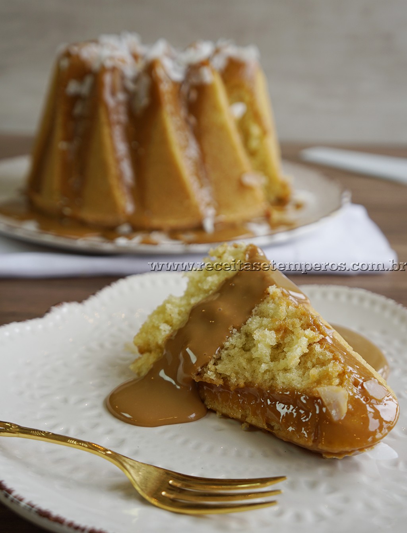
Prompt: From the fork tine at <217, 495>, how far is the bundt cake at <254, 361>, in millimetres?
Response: About 62 mm, straight-line.

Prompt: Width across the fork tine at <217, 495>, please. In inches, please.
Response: Looks like 0.1 in.

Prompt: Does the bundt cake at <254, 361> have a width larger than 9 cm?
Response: No

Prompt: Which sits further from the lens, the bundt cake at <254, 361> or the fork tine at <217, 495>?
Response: The bundt cake lies farther out.

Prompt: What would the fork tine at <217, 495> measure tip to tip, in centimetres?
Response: It measures roughly 3.9 cm.

